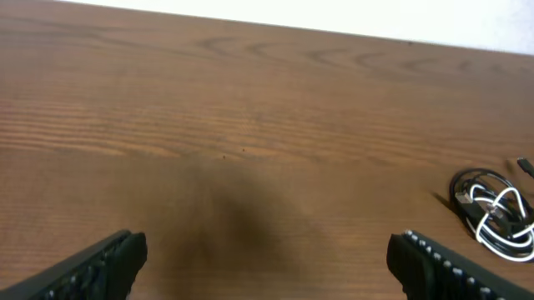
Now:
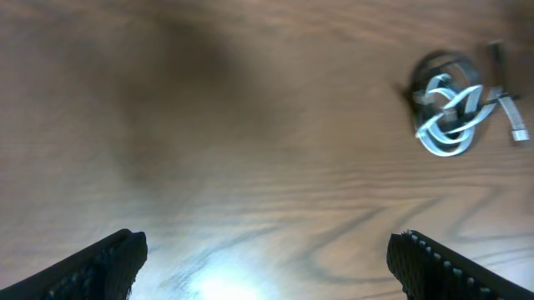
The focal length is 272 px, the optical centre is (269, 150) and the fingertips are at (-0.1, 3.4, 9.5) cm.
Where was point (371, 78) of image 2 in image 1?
[411, 190]
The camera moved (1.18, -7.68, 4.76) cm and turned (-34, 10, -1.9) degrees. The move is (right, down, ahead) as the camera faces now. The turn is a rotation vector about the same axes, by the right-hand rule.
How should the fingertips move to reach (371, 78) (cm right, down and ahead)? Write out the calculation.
Match in image 1: (411, 190)
Lens distortion: small
Corrected for the turn = (411, 190) rotated by (34, -10, 1.9) degrees = (365, 27)
Shift in y = 27 - 78 = -51 px
Pixels from centre = 27 - 150 = -123 px
Depth = (focal length × move down - pixels from centre × move ahead) / shift = (272 × (-7.68) - (-123) × 4.76) / (-51) = (-2088.96 - (-585.48)) / (-51) = -1503.48 / (-51) = 29.5 cm
Right of the camera ≈ 11.2 cm
Down from the camera ≈ -7.8 cm
From the fingertips = (right, down, depth) - fingertips = (11.2, -7.8, 29.5) - (-0.1, 3.4, 9.5) = (11.3, -11.2, 20.0) cm
Would the fingertips close on that exact spot? no
